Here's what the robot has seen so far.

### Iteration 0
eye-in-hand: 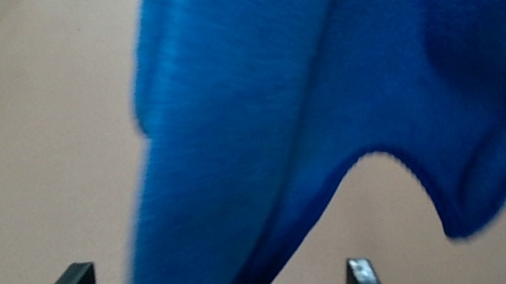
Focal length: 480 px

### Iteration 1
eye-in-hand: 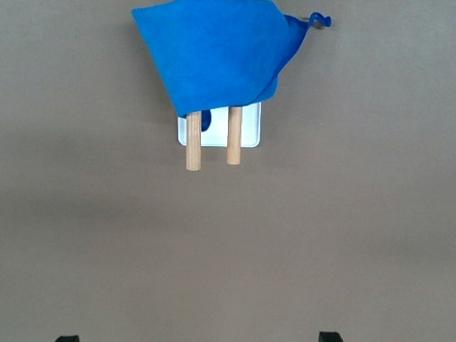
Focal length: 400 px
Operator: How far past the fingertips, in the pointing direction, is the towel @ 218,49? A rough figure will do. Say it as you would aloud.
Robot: Twenty-two centimetres.
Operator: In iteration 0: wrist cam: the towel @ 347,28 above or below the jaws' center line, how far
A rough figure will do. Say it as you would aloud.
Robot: Up eight centimetres.
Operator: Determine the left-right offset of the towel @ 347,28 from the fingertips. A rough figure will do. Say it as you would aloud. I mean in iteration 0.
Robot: Right four centimetres.
